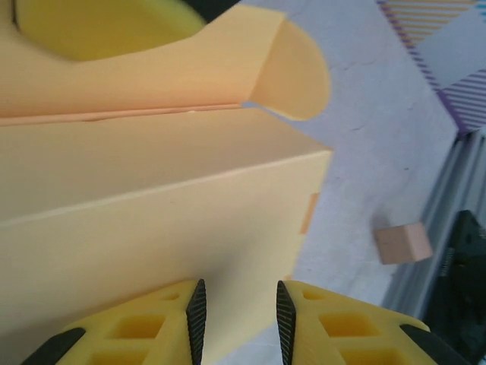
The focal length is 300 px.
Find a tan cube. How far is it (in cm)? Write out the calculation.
Position in the image: (402, 243)
Edges: (400, 226), (406, 261)
Size in pixels = sqrt((406 - 400)^2 + (261 - 226)^2) = 36 px
True size: about 2.9 cm
Distance from the camera = focal length * true size / size in pixels = 300 * 2.9 / 36 = 24.2 cm
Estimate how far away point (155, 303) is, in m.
0.073
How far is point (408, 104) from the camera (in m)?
0.386
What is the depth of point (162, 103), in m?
0.104
